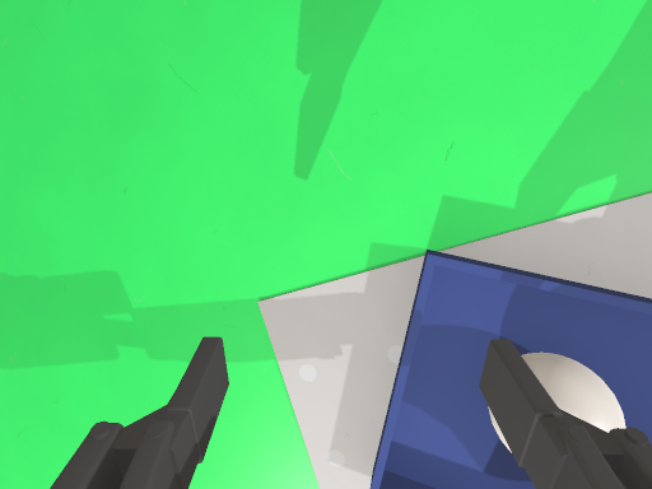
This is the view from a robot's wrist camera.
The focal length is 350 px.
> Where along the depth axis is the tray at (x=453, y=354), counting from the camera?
It's 0.166 m away.
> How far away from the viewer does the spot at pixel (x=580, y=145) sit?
About 0.147 m from the camera.
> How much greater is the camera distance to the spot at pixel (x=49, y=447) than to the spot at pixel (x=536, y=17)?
By about 0.103 m.
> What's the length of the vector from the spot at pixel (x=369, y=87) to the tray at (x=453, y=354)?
Roughly 0.134 m in a straight line.
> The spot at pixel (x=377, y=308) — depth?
Somewhere near 0.176 m.
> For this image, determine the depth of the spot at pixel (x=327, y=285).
Somewhere near 0.181 m.
